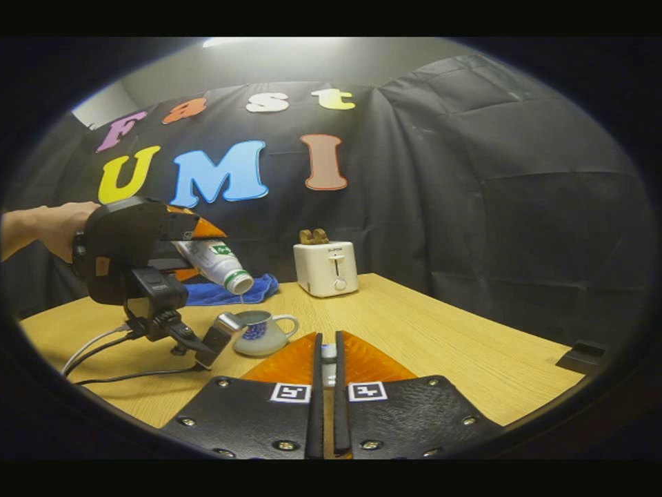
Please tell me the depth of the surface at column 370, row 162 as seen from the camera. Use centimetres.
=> 79.5cm
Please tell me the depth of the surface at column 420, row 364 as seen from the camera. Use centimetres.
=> 20.4cm
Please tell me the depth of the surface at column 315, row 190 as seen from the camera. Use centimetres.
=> 74.9cm
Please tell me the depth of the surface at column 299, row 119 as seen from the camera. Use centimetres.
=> 76.0cm
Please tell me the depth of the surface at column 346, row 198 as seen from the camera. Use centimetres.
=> 78.2cm
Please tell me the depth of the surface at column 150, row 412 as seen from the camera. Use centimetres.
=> 10.0cm
